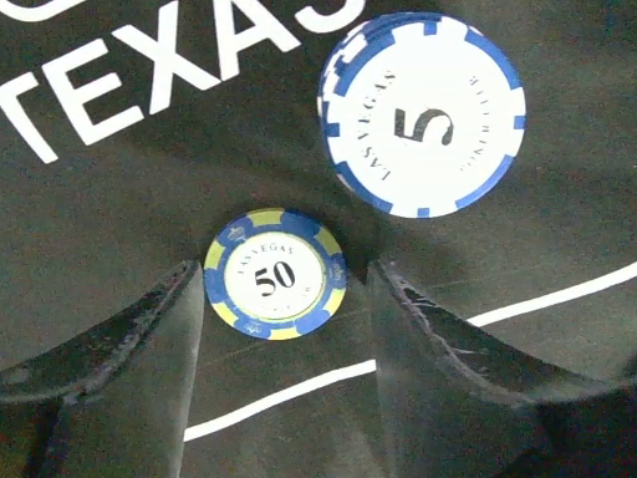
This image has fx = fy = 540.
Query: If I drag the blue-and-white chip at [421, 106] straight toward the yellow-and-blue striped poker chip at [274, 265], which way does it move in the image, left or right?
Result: left
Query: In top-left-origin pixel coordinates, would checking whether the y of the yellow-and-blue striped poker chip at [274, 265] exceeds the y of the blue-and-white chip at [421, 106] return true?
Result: yes
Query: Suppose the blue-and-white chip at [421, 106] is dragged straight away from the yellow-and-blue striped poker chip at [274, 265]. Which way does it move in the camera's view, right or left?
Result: right
